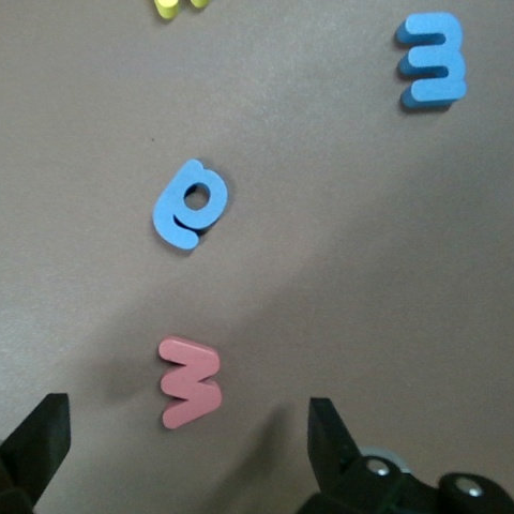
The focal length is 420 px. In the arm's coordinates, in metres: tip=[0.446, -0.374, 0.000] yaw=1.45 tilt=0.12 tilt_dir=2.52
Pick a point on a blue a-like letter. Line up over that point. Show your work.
Blue a-like letter: pixel (189, 205)
Where the gripper would land: (189, 417)
Error right in the picture ≈ 0.002 m
Error up in the picture ≈ 0.086 m
Picture right, in the arm's axes = (cos(yaw), sin(yaw)) = (cos(1.45), sin(1.45)) = (0.121, 0.993)
Picture up, in the arm's axes = (-sin(yaw), cos(yaw)) = (-0.993, 0.121)
Move = error right · picture right + error up · picture up = 0.002 · (0.121, 0.993) + 0.086 · (-0.993, 0.121) = (-0.085, 0.012) m
Goal = tip + move = (0.446, -0.374) + (-0.085, 0.012) = (0.361, -0.362) m
Distance to move = √((-0.085)² + 0.012²) = 0.086 m
Lined up before moving (within 0.02 m)? 0.086 ≥ 0.02, so no
